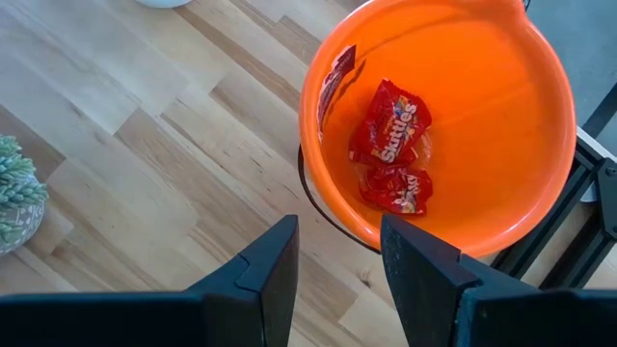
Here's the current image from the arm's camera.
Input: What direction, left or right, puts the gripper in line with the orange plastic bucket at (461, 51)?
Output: right
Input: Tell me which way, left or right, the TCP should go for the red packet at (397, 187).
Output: right
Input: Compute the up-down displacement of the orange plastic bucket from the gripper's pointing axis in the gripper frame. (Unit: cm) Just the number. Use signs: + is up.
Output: 6.0
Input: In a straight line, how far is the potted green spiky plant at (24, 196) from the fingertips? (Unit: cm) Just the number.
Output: 26.4
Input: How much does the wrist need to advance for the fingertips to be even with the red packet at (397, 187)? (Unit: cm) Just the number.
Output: 16.4
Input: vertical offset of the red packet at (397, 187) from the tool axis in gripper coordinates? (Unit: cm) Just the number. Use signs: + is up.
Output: -5.5
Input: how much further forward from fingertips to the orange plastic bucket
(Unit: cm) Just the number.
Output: 14.4
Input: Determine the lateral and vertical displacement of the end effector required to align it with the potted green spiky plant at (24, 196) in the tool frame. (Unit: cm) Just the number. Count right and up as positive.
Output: -23.2, -4.3
